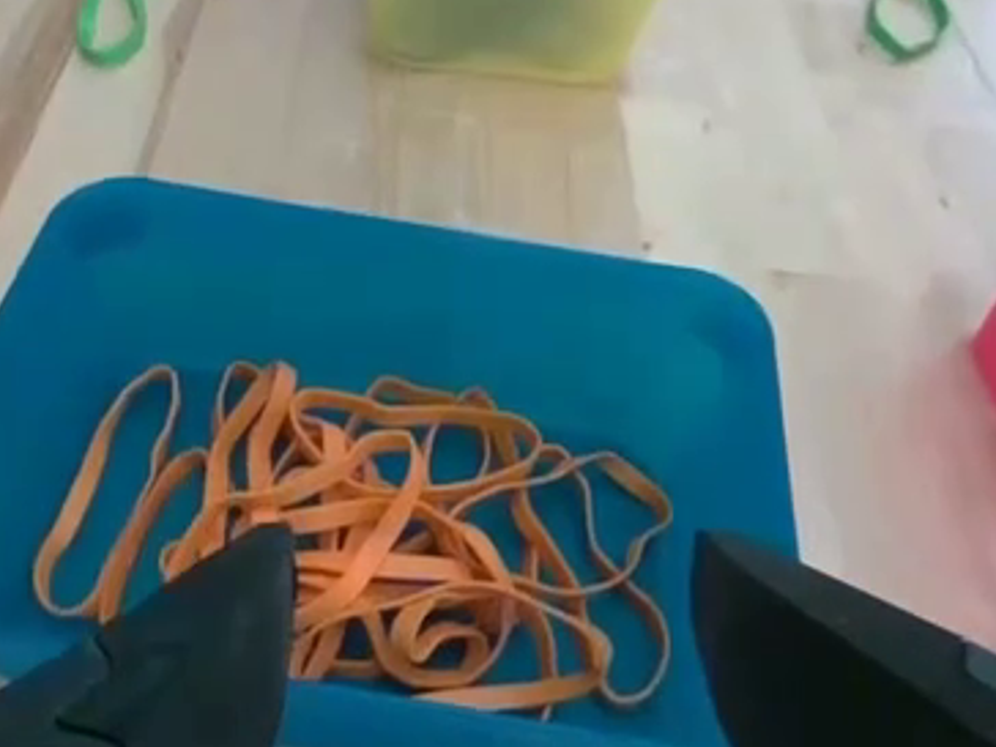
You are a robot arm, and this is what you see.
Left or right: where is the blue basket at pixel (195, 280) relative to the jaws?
left
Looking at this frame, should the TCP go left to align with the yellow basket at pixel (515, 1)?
no
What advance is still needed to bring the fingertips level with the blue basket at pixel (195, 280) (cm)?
15.6 centimetres
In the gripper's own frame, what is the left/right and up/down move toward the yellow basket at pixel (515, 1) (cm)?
2.8 centimetres right, 8.5 centimetres up
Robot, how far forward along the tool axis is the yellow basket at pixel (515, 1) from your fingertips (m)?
0.290 metres
